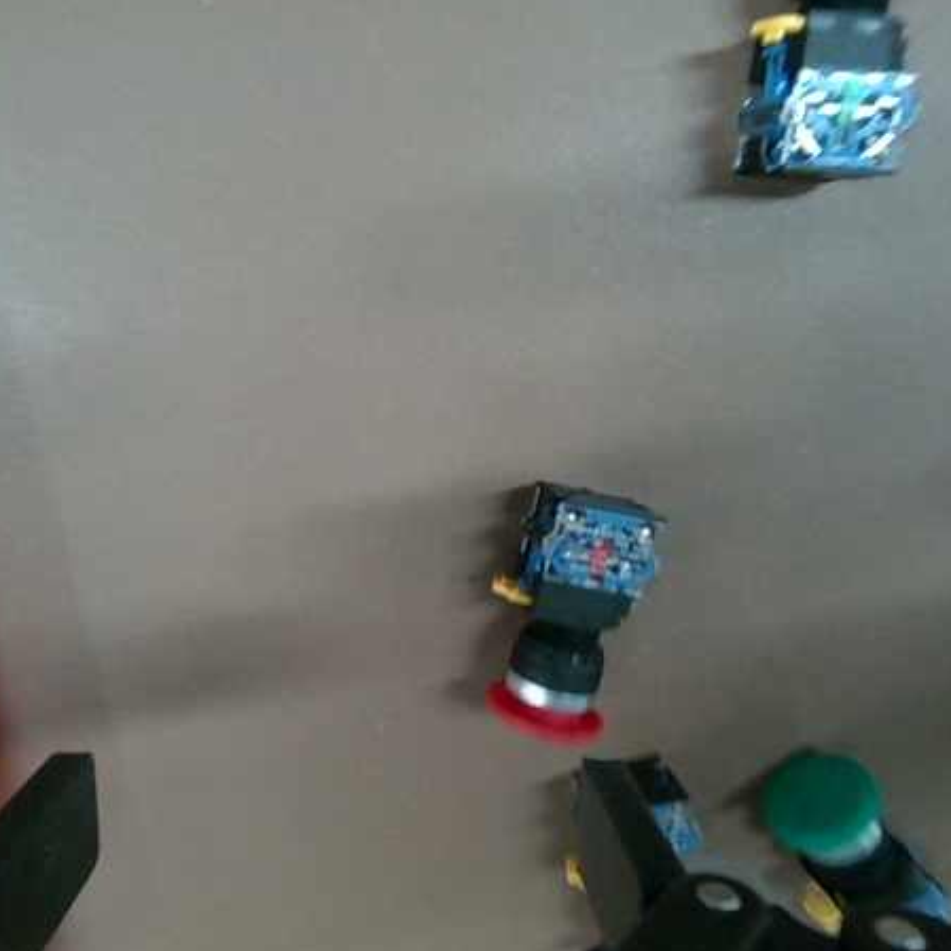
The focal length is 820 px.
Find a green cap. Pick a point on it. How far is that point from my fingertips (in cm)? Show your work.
Where the fingertips would meet: pixel (338, 806), depth ≈ 16.4 cm
Green cap: pixel (822, 803), depth ≈ 28.0 cm
Ahead = object depth - fingertip depth = 28.0 - 16.4 = 11.6 cm
Right of the fingertips ≈ 15.9 cm
Down from the fingertips ≈ 4.4 cm
Distance = √(ahead² + right² + down²) = √(11.6² + 15.9² + 4.4²) = 20.2 cm
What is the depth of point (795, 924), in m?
0.11
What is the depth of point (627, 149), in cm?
24.0
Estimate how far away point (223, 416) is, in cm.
25.3
